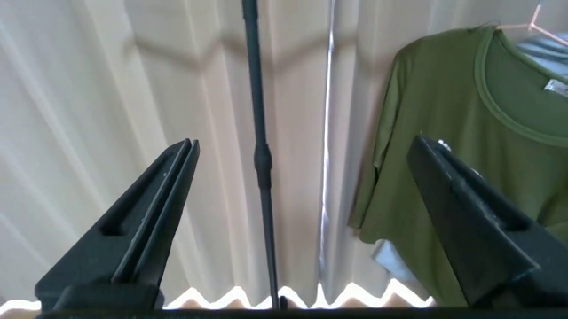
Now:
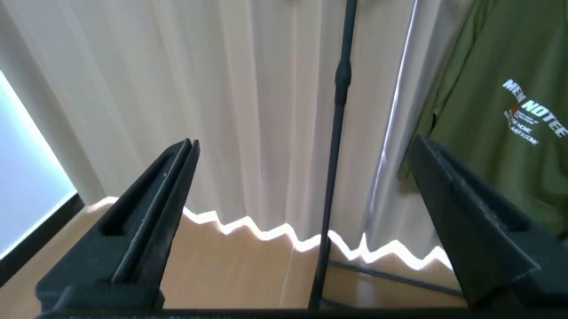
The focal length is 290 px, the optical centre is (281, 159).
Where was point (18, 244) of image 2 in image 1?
out of view
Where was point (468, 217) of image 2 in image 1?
on the gripper
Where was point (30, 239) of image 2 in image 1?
out of view
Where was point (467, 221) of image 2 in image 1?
on the gripper
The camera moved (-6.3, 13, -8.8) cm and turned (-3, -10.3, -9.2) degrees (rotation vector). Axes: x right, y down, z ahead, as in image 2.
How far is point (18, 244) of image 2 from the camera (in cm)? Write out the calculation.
Match in image 1: out of view, so can't triangulate
Estimated depth ≈ 112.5 cm
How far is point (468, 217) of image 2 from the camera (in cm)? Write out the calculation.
Match in image 1: it moves with the camera, so can't triangulate
Estimated depth ≈ 10.4 cm
